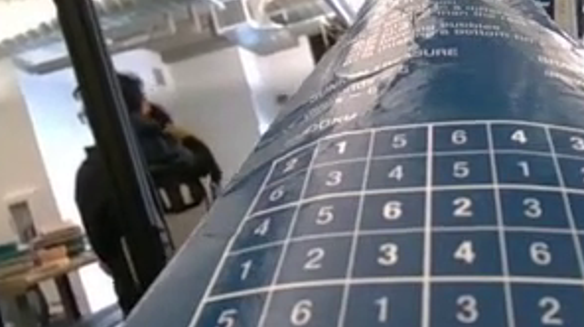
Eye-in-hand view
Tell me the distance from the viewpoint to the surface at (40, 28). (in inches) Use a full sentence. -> The distance from the camera to the surface at (40, 28) is 178 inches.
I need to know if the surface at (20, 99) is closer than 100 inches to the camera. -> nope
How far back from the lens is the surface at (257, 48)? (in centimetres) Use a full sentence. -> From where the picture was taken, the surface at (257, 48) is about 584 centimetres away.
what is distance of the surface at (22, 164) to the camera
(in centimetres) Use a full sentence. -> From the viewpoint of this photo, the surface at (22, 164) is 486 centimetres away.
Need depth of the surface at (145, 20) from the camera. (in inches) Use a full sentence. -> The depth of the surface at (145, 20) is 192 inches.
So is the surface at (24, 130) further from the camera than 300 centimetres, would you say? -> yep
